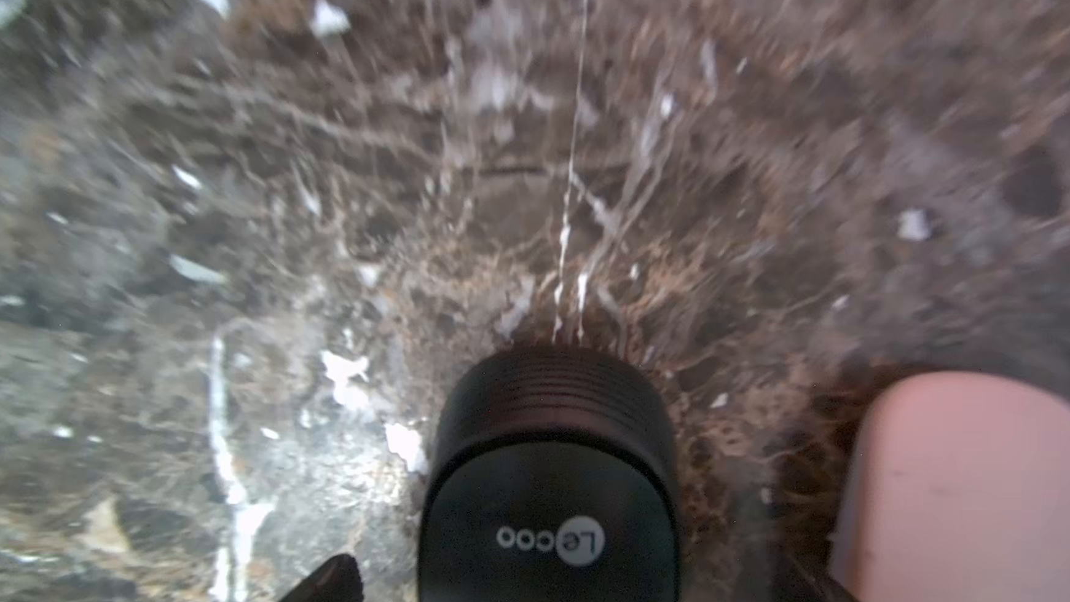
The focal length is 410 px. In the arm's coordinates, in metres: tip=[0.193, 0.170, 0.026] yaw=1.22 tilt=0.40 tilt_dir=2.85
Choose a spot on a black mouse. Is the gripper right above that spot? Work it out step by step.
Black mouse: at (547, 521)
Going straight down, the gripper lands at: (566, 574)
Offset right in the image ~ -0.003 m
Offset up in the image ~ 0.020 m
Image right, in the arm's axes = (cos(yaw), sin(yaw)) = (cos(1.22), sin(1.22)) = (0.344, 0.939)
Image up, in the arm's axes = (-sin(yaw), cos(yaw)) = (-0.939, 0.344)
Move = offset right * image right + offset up * image up = -0.003 * (0.344, 0.939) + 0.020 * (-0.939, 0.344) = (-0.020, 0.004) m
Goal = tip + move = (0.193, 0.170) + (-0.020, 0.004) = (0.173, 0.174) m
Distance to move = sqrt((-0.020)**2 + 0.004**2) = 0.02040 m
Lined up (within 0.02 m)? 0.02040 >= 0.02, so no
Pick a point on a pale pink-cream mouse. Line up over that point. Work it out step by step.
Pale pink-cream mouse: at (975, 521)
Going straight down, the gripper lands at: (566, 574)
Offset right in the image ~ 0.091 m
Offset up in the image ~ 0.013 m
Image right, in the arm's axes = (cos(yaw), sin(yaw)) = (cos(1.22), sin(1.22)) = (0.344, 0.939)
Image up, in the arm's axes = (-sin(yaw), cos(yaw)) = (-0.939, 0.344)
Move = offset right * image right + offset up * image up = 0.091 * (0.344, 0.939) + 0.013 * (-0.939, 0.344) = (0.019, 0.090) m
Goal = tip + move = (0.193, 0.170) + (0.019, 0.090) = (0.212, 0.260) m
Distance to move = sqrt(0.019**2 + 0.090**2) = 0.092 m
Already lined up (within 0.02 m)? 0.092 >= 0.02, so no
